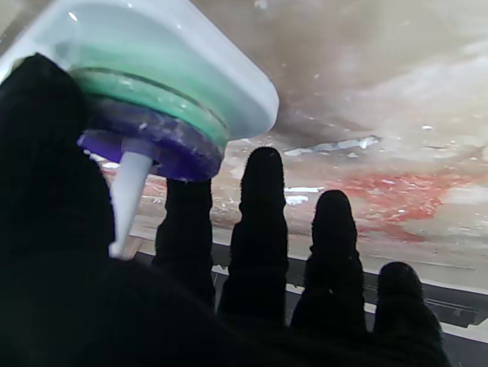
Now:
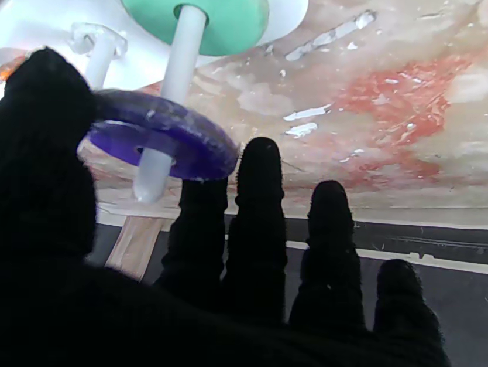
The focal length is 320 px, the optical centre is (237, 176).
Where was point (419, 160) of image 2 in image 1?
[406, 232]
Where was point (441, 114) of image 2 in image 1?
[433, 208]
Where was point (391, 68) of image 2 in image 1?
[389, 174]
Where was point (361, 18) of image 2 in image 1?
[366, 139]
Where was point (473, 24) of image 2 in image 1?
[476, 158]
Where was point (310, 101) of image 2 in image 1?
[305, 182]
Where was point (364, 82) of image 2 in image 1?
[360, 179]
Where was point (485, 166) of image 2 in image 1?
[469, 244]
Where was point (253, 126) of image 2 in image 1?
hidden
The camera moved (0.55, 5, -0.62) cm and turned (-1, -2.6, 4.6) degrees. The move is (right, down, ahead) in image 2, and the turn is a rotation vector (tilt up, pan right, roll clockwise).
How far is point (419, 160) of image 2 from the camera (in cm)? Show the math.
Match in image 1: (406, 232)
Lens distortion: small
Without the rotation = (406, 232) rotated by (1, 2.6, -4.6) degrees = (428, 213)
Parallax in y = 213 - 160 = 53 px
Pixels from centre = 213 - 176 = 37 px
Depth = (focal length · move down - pixels from centre · move ahead) / parallax = (320 · 5 - 37 · (-0.62)) / 53 = (1600 - (-22.94)) / 53 = 1622.94 / 53 = 30.6 cm
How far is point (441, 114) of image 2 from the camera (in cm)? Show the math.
Match in image 1: (433, 208)
Lens distortion: small
Without the rotation = (433, 208) rotated by (1, 2.6, -4.6) degrees = (455, 186)
Parallax in y = 186 - 114 = 72 px
Pixels from centre = 186 - 176 = 10 px
Depth = (focal length · move down - pixels from centre · move ahead) / parallax = (320 · 5 - 10 · (-0.62)) / 72 = (1600 - (-6.2)) / 72 = 1606.2 / 72 = 22.3 cm
